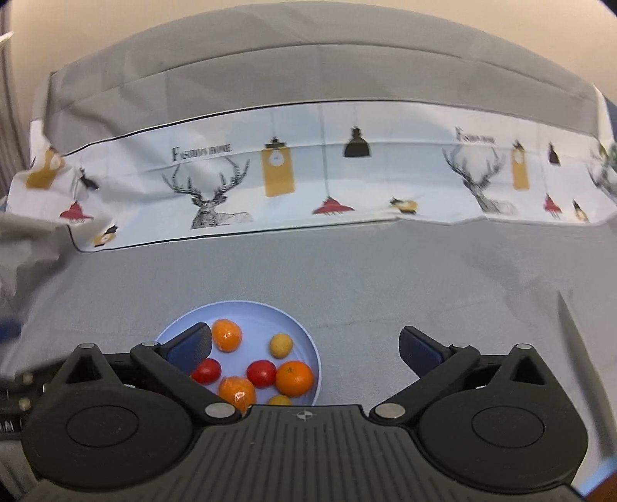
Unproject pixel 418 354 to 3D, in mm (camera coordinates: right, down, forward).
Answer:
(46, 39, 107)

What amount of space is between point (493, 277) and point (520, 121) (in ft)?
1.62

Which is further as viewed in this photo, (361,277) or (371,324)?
(361,277)

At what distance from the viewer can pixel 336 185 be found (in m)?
0.60

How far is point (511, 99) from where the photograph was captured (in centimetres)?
51.8

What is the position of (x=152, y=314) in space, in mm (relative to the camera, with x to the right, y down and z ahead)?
(-223, 80, 370)

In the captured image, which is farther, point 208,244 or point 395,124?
point 395,124

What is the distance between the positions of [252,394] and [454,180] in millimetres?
615

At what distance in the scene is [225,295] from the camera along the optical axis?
401 mm

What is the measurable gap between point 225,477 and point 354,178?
24.16 inches

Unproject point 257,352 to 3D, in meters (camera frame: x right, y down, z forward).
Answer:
(-0.058, 0.109, 0.323)

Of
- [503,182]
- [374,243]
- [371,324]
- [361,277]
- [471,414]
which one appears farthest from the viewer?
[503,182]

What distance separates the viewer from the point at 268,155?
0.57 metres

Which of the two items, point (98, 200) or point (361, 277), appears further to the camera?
point (98, 200)

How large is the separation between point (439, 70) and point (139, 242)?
74.0 centimetres

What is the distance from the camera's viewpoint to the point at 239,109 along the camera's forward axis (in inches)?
20.65

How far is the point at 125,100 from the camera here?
47.2cm

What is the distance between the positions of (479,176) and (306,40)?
502 millimetres

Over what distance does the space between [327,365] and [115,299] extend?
0.34 metres

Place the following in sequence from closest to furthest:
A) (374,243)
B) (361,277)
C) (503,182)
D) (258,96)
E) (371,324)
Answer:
(371,324), (361,277), (374,243), (258,96), (503,182)

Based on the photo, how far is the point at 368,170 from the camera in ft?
1.95

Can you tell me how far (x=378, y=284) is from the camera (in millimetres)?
405

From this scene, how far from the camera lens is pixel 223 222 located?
21.20 inches
